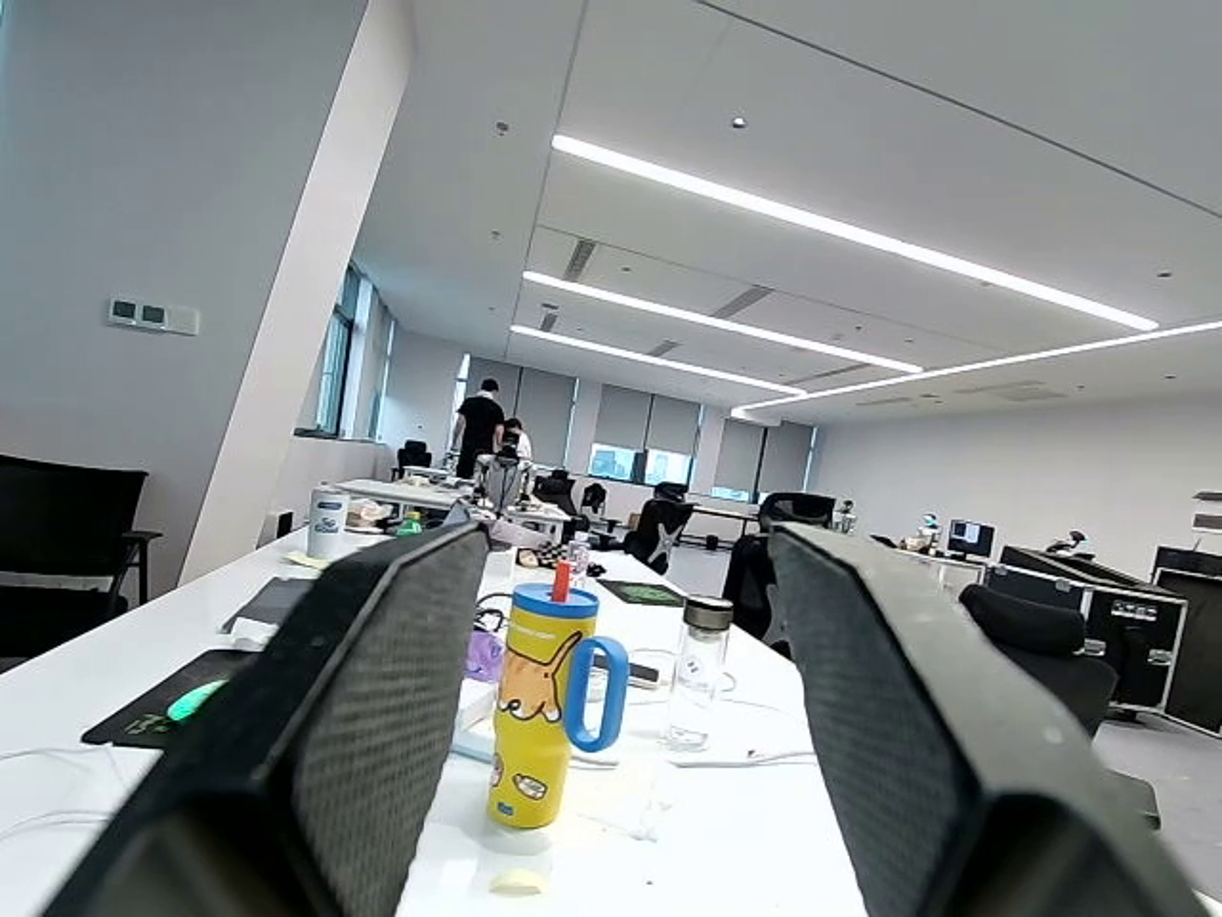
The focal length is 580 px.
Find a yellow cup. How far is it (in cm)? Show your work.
Location: (548, 644)
Opposite edges: (499, 701), (621, 719)
Size in pixels = sqrt((621 - 499)^2 + (719 - 701)^2) = 123 px
Real size: about 11.3 cm
Depth = focal length * real size / size in pixels = 580 * 11.3 / 123 = 53.3 cm
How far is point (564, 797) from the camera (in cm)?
57.7
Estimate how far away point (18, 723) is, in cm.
53.9
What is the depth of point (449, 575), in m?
0.09
